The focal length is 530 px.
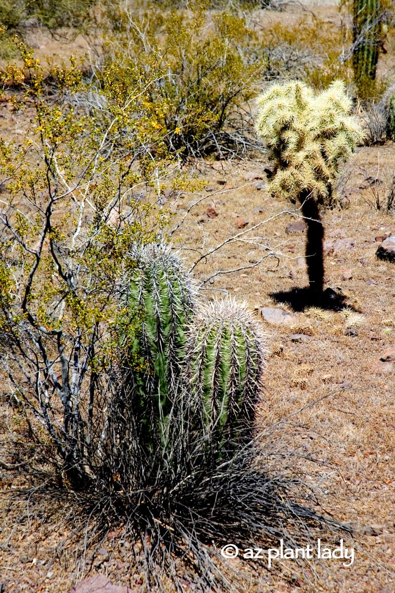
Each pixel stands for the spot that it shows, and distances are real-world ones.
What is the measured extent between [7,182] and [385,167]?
6.46 metres

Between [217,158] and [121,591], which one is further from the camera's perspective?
[217,158]

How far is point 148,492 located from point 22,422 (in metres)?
1.49

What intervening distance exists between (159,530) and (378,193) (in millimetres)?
6805

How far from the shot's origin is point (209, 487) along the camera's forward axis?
301 centimetres

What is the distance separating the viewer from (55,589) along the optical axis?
2.72 meters

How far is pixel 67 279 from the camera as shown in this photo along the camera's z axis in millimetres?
3133

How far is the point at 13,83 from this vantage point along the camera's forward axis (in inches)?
127

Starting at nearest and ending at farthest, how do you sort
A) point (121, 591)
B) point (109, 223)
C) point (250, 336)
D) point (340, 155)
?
1. point (121, 591)
2. point (250, 336)
3. point (340, 155)
4. point (109, 223)

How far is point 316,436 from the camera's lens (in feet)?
13.3

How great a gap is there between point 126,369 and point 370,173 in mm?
6946

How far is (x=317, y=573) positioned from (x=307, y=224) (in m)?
4.31

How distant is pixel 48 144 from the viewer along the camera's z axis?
3406 mm

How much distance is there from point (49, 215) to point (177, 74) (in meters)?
8.06

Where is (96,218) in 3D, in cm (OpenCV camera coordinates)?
(-63, -49, 328)

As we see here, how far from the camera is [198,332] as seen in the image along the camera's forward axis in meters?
3.38

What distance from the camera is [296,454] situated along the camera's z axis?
10.7ft

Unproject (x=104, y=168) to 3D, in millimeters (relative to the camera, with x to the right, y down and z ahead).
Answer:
(-614, -845, 3463)

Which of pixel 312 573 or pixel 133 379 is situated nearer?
pixel 312 573

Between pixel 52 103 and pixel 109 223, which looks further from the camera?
pixel 52 103

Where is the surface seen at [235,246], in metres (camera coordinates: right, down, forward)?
(0.54, -0.71, 7.48)

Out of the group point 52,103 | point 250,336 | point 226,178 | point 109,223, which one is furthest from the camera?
point 52,103

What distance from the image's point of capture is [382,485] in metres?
3.53
